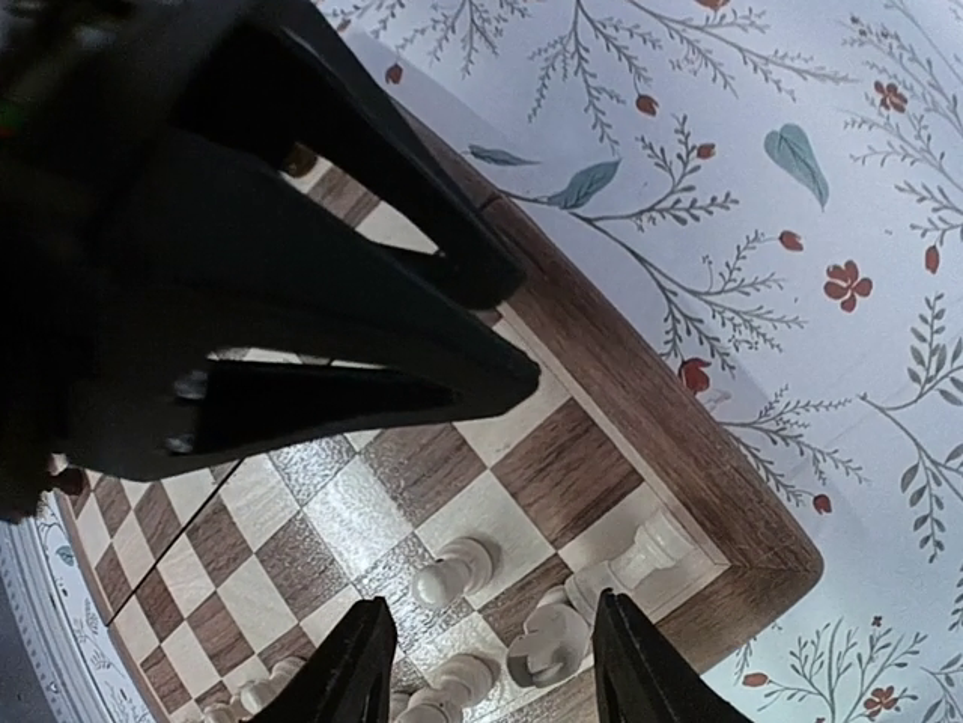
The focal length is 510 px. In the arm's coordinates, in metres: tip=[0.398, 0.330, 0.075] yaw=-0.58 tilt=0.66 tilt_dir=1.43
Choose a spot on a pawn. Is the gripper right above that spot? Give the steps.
Pawn: at (462, 568)
Where the gripper would land: (537, 568)
Offset right in the picture ≈ -0.017 m
Offset up in the picture ≈ 0.003 m
Picture right, in the arm's axes = (cos(yaw), sin(yaw)) = (cos(-0.58), sin(-0.58)) = (0.836, -0.548)
Picture up, in the arm's axes = (-sin(yaw), cos(yaw)) = (0.548, 0.836)
Move = offset right * picture right + offset up * picture up = -0.017 * (0.836, -0.548) + 0.003 * (0.548, 0.836) = (-0.013, 0.012) m
New position = tip + move = (0.398, 0.330) + (-0.013, 0.012) = (0.385, 0.342) m
Distance to move = sqrt((-0.013)^2 + 0.012^2) = 0.018 m
Lined up (within 0.02 m)? 0.018 < 0.02, so yes
